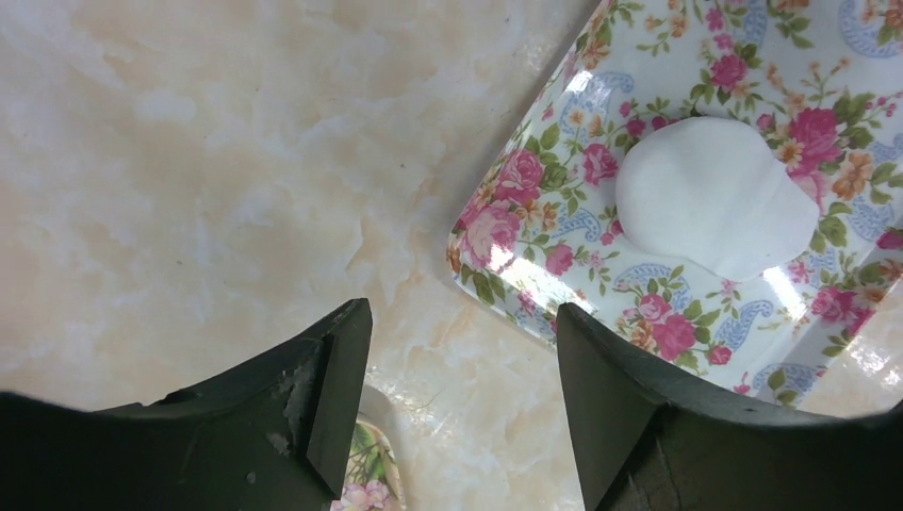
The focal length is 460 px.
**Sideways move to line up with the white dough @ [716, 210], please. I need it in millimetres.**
Should be 130 millimetres right.

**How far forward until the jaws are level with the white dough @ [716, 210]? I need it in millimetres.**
Around 86 millimetres to go.

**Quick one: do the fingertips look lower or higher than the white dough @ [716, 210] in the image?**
The fingertips are lower in the image.

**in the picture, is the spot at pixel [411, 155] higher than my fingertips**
Yes.

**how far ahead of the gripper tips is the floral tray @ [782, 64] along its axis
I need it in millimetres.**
It's 134 millimetres.

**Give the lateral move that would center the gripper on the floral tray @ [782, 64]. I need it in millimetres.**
From here, 158 millimetres right.

